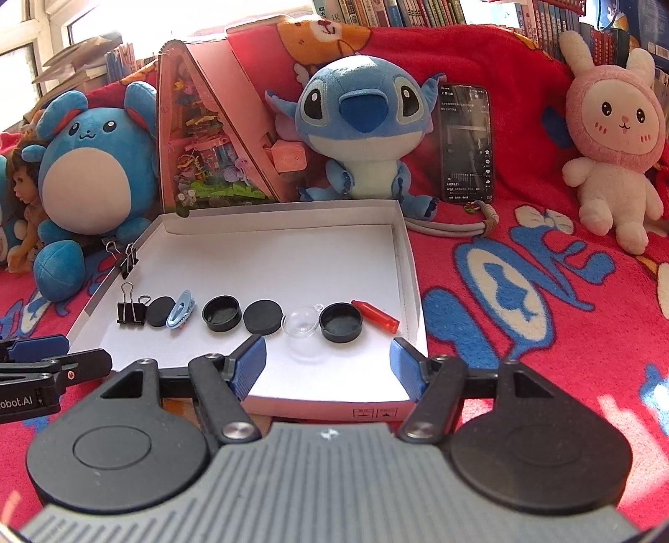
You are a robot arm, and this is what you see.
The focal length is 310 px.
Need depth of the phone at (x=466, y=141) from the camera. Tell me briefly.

Maybe 35.9 cm.

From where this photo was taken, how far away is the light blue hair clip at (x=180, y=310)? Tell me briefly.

Roughly 25.6 cm from the viewpoint.

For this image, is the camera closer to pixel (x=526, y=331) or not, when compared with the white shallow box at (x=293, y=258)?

Yes.

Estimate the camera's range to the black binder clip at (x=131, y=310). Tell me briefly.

Close to 25.5 cm.

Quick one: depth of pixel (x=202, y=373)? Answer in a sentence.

It's about 8.1 cm away.

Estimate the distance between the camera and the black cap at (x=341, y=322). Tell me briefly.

About 24.1 cm from the camera.

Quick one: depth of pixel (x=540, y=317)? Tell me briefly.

Maybe 22.6 cm.

